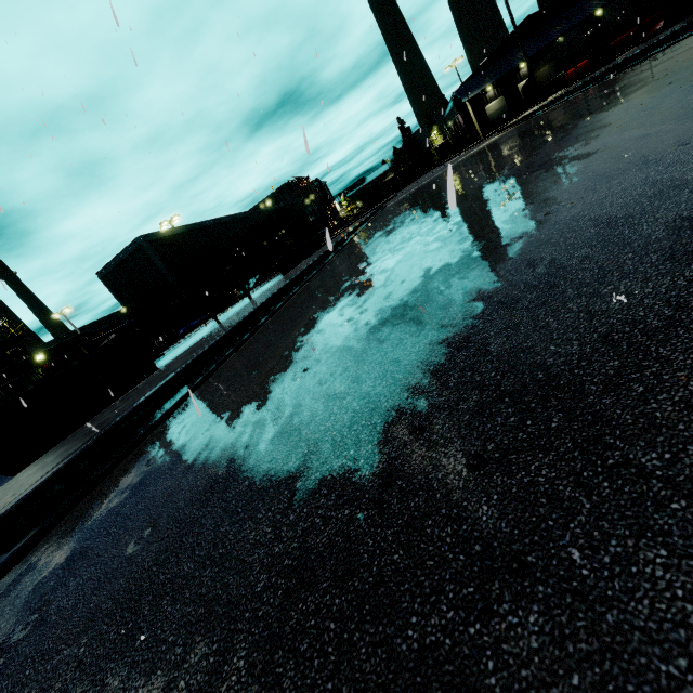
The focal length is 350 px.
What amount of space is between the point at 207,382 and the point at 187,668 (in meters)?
3.84

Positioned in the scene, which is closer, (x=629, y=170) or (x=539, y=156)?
(x=629, y=170)

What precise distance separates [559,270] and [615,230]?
37 cm

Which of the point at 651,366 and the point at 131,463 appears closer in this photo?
the point at 651,366

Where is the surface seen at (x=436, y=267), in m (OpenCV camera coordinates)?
(0.79, -0.68, 3.02)

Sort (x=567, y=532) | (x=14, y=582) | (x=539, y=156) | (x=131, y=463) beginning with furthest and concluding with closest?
(x=539, y=156) → (x=131, y=463) → (x=14, y=582) → (x=567, y=532)

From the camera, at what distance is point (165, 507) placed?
188cm

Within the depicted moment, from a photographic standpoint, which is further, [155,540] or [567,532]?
[155,540]

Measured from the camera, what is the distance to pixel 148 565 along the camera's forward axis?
1462 mm

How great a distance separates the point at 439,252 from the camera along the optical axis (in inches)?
137

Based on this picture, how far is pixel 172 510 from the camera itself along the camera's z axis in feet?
5.89

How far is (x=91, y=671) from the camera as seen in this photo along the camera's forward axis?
1.11m

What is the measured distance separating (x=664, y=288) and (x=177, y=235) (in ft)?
46.1

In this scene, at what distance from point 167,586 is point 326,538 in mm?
709

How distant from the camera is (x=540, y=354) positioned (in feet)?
4.00

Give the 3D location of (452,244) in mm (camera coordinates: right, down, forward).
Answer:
(1064, -1031, 3492)

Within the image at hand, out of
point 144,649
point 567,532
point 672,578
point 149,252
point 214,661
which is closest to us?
point 672,578

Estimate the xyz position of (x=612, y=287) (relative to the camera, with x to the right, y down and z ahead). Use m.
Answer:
(1.02, -0.23, 1.33)

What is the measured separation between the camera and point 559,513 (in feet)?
2.41

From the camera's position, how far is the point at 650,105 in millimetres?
3938

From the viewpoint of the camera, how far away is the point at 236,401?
293 cm

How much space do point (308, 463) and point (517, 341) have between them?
3.23ft

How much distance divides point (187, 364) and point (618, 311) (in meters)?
5.04
